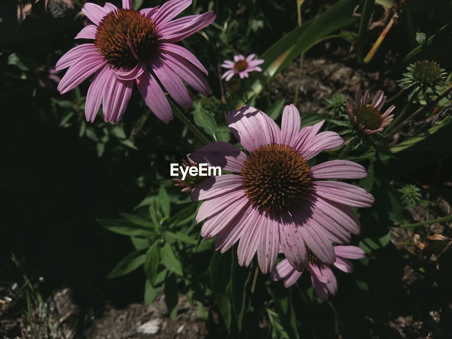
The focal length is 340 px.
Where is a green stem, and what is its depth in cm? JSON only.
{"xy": [188, 123], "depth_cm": 17.5}
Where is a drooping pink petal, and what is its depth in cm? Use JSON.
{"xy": [268, 243], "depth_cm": 15.8}
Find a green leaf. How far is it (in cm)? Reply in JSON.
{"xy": [125, 227], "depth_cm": 22.9}
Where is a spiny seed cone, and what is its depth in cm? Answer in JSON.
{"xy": [276, 177], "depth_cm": 16.5}
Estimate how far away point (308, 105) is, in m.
0.315
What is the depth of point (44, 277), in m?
0.311
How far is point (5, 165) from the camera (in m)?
0.292
